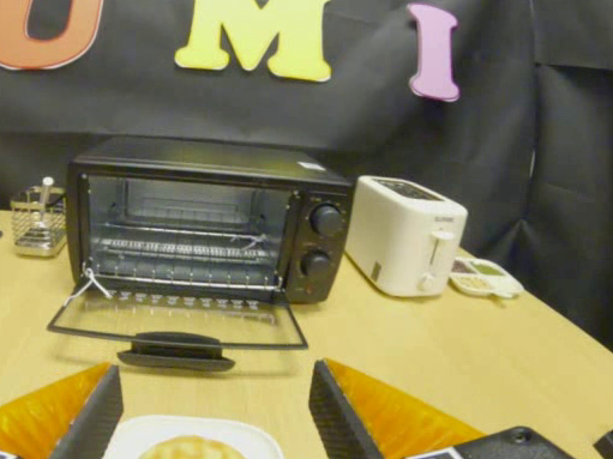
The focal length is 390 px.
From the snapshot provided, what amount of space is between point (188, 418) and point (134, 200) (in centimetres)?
44.0

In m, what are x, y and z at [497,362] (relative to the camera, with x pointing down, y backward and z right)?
(0.191, -0.438, 0.256)

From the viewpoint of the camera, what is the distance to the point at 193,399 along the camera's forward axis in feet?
1.017

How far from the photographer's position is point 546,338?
0.511 meters

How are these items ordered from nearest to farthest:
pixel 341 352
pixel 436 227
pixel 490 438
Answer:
pixel 490 438 < pixel 341 352 < pixel 436 227

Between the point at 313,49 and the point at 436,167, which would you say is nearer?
the point at 313,49

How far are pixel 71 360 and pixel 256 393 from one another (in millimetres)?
186

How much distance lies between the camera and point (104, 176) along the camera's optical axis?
0.384 m

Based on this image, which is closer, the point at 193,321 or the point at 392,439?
the point at 392,439

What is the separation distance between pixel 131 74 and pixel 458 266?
0.775 m

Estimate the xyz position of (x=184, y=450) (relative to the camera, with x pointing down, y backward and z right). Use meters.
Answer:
(0.167, -0.209, -0.071)

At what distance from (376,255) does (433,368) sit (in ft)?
0.775

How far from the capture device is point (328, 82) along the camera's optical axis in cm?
82.8

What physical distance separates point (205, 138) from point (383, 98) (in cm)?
43.0

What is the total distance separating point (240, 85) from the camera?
0.771m

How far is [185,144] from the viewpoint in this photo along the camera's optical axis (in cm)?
56.6

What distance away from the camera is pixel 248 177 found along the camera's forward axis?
420mm

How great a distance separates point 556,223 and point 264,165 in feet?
3.261

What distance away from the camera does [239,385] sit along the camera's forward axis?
0.342 metres

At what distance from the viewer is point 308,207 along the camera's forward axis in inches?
17.77

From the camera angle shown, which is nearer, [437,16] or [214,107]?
[214,107]

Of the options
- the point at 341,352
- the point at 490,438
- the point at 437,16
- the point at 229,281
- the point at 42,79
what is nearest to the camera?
the point at 490,438

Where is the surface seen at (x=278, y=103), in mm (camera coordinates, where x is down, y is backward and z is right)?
(-309, -803, -50)
